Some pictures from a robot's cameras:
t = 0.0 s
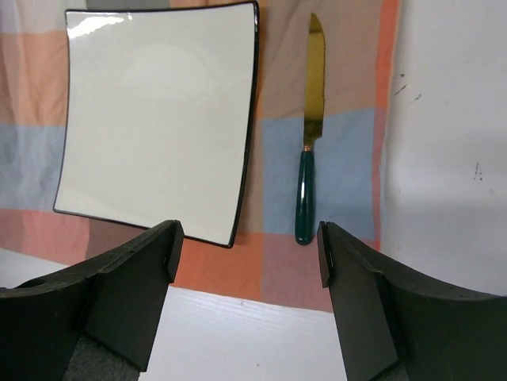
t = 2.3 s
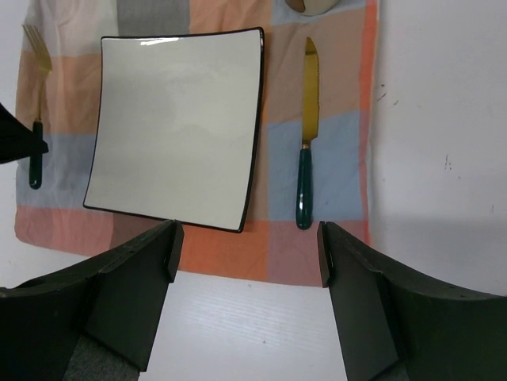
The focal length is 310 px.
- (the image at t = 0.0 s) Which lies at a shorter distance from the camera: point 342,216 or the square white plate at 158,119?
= point 342,216
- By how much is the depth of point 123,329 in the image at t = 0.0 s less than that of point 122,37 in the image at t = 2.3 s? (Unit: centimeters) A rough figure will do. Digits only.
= 29
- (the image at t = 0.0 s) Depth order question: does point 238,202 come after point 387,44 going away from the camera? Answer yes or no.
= Yes.
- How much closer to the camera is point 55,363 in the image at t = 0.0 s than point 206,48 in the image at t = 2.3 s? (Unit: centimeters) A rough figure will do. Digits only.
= 28
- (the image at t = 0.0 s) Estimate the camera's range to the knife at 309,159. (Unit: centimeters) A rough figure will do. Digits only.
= 26
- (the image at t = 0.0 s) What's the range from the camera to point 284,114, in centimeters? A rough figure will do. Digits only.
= 27
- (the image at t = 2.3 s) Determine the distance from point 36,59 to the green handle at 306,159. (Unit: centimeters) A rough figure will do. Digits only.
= 39
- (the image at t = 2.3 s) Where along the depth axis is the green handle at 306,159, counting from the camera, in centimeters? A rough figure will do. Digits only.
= 31
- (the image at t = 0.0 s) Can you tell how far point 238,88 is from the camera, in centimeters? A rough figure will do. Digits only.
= 28
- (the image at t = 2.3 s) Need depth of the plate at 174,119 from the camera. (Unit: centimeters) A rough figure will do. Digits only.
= 36
